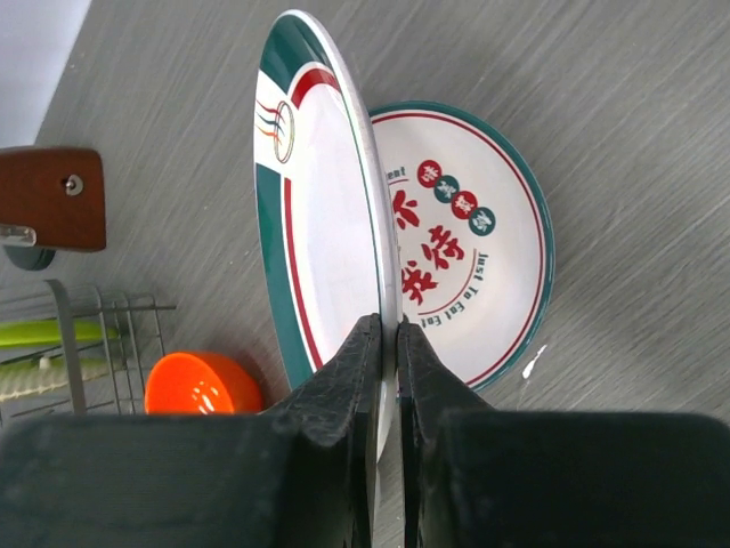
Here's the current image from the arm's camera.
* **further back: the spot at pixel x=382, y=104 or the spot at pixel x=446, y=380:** The spot at pixel x=382, y=104
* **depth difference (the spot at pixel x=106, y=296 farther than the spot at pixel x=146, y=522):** 53 centimeters
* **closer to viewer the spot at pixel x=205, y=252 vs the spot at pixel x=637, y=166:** The spot at pixel x=637, y=166
